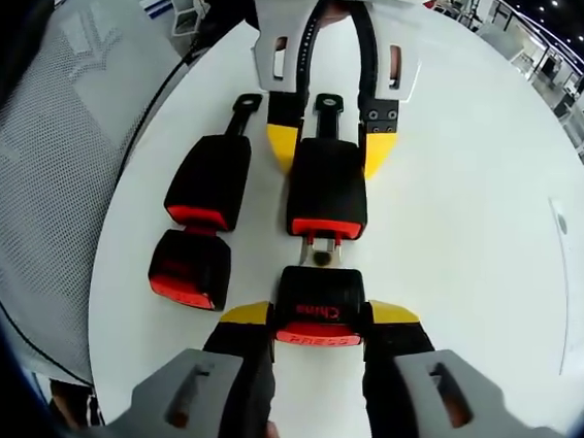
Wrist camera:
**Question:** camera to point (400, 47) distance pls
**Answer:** The depth is 3.1 inches.

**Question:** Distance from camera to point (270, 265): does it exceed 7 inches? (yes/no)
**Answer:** no

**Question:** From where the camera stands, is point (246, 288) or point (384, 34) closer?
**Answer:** Looks like point (384, 34).

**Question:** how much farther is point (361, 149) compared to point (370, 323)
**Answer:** Roughly 2.3 inches.

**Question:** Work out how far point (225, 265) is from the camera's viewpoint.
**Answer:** Estimated at 5.0 inches.

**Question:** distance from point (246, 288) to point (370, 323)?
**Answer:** Around 3.2 inches.

